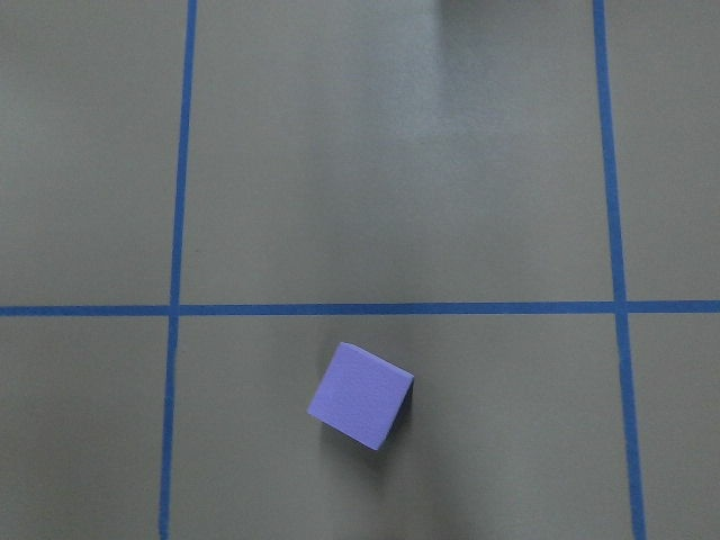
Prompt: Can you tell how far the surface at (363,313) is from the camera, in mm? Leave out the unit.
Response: 471

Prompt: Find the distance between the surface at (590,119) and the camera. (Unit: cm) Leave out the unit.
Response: 46.7

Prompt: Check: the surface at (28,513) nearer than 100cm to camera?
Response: Yes

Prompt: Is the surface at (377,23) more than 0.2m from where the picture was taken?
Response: Yes

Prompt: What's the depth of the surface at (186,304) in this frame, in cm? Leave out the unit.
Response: 49.7

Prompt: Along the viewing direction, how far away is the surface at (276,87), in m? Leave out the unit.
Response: 0.517

